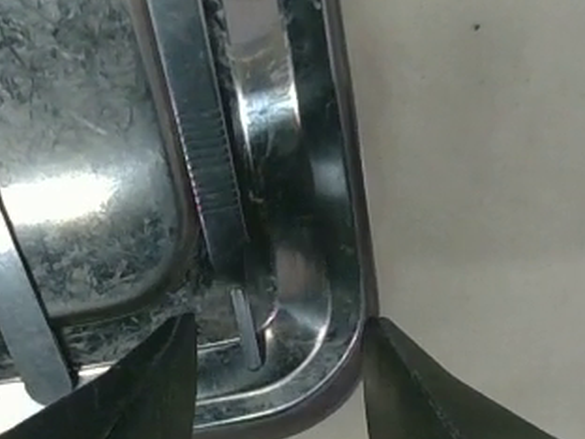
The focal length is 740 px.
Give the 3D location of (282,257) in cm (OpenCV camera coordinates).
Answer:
(-0.2, 0.9, 16.6)

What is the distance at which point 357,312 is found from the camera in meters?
0.172

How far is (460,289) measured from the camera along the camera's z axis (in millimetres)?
174

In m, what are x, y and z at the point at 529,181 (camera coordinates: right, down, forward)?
(0.052, -0.008, 0.163)

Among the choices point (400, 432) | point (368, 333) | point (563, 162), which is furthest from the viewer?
point (563, 162)

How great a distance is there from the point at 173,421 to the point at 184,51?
72 mm

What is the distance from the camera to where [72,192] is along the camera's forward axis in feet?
0.515

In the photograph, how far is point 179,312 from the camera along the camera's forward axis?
0.560 feet

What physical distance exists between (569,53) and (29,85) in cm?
10.9

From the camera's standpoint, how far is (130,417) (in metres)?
0.090

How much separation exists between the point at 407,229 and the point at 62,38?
0.273 ft

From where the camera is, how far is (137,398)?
0.097 meters

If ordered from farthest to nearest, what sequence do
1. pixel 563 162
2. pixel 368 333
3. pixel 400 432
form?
pixel 563 162, pixel 368 333, pixel 400 432

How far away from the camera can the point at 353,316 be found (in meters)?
0.173

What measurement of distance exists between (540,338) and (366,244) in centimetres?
5.3

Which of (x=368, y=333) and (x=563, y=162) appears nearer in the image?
(x=368, y=333)

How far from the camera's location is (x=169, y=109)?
15.1 centimetres

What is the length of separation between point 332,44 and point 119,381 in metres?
0.078

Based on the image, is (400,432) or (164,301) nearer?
(400,432)

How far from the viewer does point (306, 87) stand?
5.89 inches

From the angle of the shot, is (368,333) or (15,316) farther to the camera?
(15,316)

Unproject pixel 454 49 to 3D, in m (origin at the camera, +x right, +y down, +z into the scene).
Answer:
(0.033, -0.034, 0.150)

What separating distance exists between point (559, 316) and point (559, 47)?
65 mm
